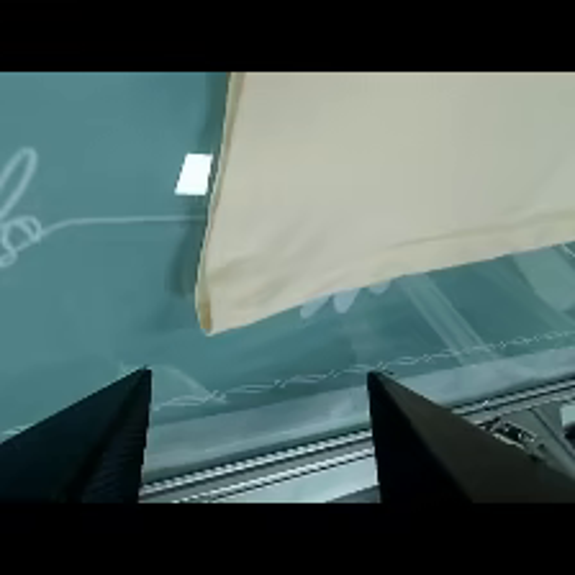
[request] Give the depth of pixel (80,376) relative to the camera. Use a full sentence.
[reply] Pixel (80,376) lies at roughly 26.3 cm from the camera.
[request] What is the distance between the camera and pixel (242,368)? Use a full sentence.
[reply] The distance between the lens and pixel (242,368) is 31.3 cm.
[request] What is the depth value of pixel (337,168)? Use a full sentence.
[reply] Seen from the camera, pixel (337,168) lies at a depth of 24.2 cm.
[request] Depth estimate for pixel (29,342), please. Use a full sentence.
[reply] Along the camera's viewing axis, pixel (29,342) is 23.7 cm out.
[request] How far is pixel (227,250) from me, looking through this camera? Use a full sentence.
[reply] The distance from the camera to pixel (227,250) is 24.7 cm.
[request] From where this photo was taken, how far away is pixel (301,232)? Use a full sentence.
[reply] The camera sees pixel (301,232) at a depth of 26.0 cm.
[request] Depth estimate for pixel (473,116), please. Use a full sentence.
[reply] The range from the camera to pixel (473,116) is 25.3 cm.
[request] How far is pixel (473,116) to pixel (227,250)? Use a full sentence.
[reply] Pixel (473,116) and pixel (227,250) are 11.5 cm apart.
